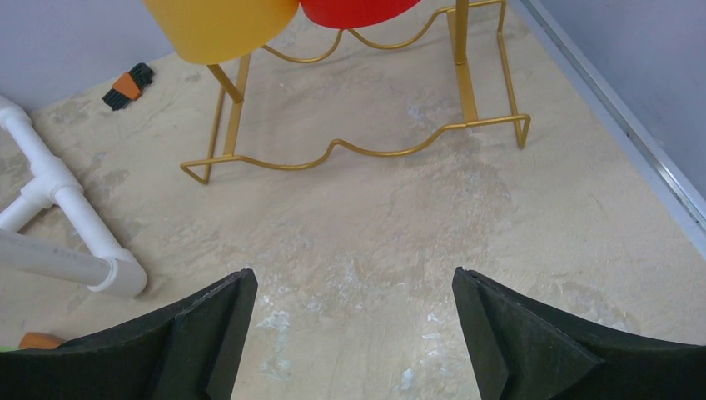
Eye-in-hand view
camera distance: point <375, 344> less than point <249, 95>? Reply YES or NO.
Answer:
YES
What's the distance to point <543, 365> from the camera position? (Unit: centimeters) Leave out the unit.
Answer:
7.9
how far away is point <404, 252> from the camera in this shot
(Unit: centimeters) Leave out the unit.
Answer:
32.5
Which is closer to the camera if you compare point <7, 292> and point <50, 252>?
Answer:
point <50, 252>
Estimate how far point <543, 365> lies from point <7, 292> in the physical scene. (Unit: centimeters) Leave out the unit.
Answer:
54.6
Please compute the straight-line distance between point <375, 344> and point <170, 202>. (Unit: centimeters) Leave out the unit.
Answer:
27.7
